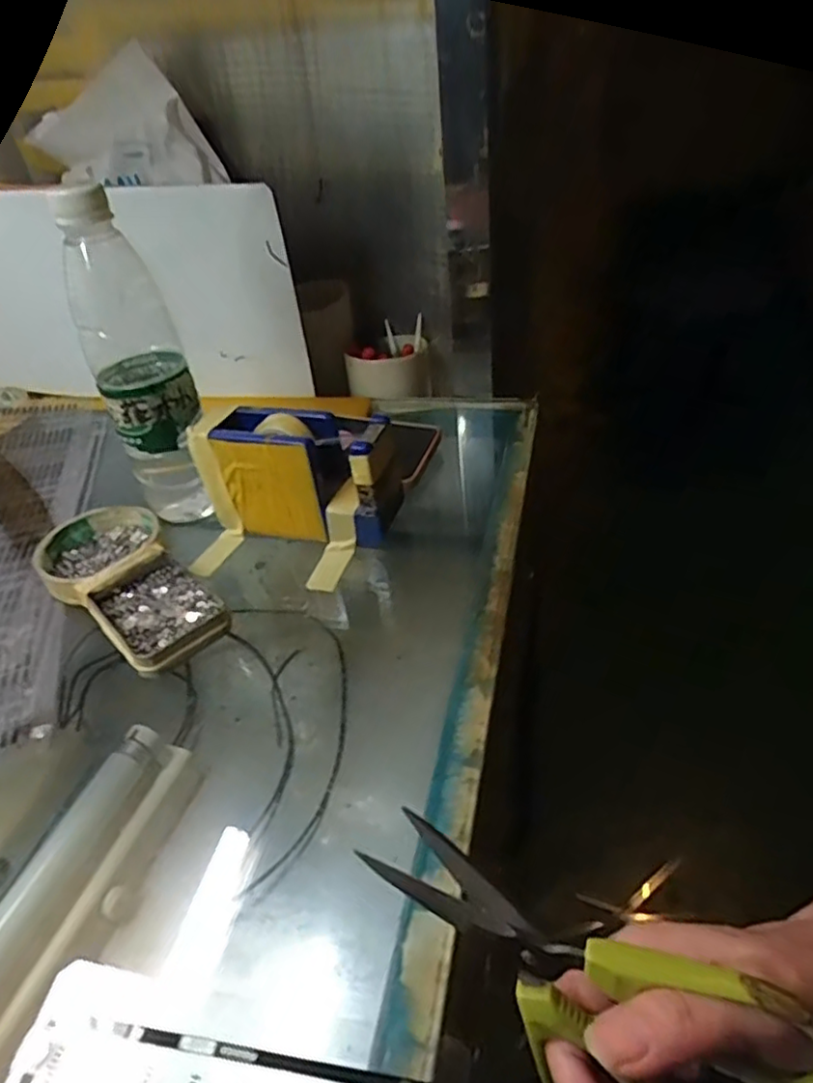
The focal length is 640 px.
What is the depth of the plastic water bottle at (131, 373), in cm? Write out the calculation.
Edges: (66, 186), (202, 521)
True size ≈ 24.7 cm
Size in pixels = √((202 − 66)² + (521 − 186)²) = 362 px
Depth = focal length × true size / size in pixels = 640 × 24.7 / 362 = 43.7 cm
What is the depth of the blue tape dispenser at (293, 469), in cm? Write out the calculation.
Edges: (222, 478), (402, 492)
True size ≈ 12.6 cm
Size in pixels = √((402 − 222)² + (492 − 478)²) = 181 px
Depth = focal length × true size / size in pixels = 640 × 12.6 / 181 = 44.6 cm
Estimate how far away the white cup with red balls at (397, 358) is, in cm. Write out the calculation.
Edges: (344, 357), (428, 357)
True size ≈ 8.6 cm
Size in pixels = 428 − 344 = 84 px
Depth = focal length × true size / size in pixels = 640 × 8.6 / 84 = 65.5 cm
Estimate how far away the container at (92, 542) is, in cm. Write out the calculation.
Edges: (47, 591), (148, 509)
True size ≈ 9.1 cm
Size in pixels = √((148 − 47)² + (591 − 509)²) = 130 px
Depth = focal length × true size / size in pixels = 640 × 9.1 / 130 = 44.8 cm
